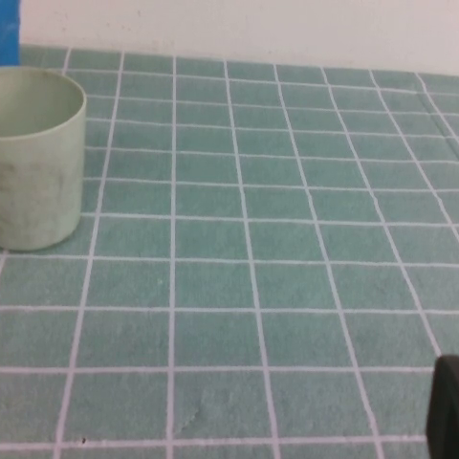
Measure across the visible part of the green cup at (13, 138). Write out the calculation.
Physical span ≈ 10.8 cm
Edge pixels: (13, 66), (13, 250)
Span in pixels = 250 - 66 = 184 px
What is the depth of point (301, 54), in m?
0.604
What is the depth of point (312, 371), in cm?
31.1
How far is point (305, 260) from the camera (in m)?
0.377
